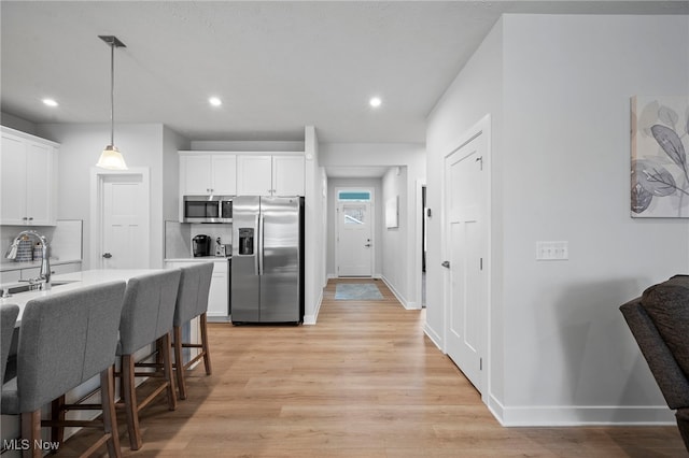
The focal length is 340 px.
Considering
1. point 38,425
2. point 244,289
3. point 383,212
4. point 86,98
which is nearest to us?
point 38,425

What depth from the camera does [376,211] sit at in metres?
8.43

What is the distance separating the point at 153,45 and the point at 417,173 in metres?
3.76

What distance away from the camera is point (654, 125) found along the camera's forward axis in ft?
6.83

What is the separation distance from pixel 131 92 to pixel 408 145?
3.64m

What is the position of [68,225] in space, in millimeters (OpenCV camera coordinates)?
(-3485, -48, 4234)

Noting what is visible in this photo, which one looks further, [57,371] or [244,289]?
[244,289]

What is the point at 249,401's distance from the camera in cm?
243

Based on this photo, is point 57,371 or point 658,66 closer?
point 57,371

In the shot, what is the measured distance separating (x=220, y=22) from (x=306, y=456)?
2.71m

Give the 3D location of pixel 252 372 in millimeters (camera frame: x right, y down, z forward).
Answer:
(-806, 1258, 2938)

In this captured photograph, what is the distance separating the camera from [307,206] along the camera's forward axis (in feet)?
15.0

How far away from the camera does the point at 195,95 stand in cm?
341

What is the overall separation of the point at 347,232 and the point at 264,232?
14.1 ft

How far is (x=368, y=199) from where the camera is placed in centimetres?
850

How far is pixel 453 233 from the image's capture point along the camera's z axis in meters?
3.10

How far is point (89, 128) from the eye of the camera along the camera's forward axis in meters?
4.30

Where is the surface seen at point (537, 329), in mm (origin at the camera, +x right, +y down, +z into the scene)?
(1208, 629, 2098)

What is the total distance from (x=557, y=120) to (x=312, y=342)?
305 cm

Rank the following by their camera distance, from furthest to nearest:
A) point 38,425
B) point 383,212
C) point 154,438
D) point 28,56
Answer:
point 383,212
point 28,56
point 154,438
point 38,425

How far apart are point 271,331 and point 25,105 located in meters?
3.74

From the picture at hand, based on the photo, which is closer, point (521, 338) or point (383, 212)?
point (521, 338)

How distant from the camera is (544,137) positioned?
2.12m
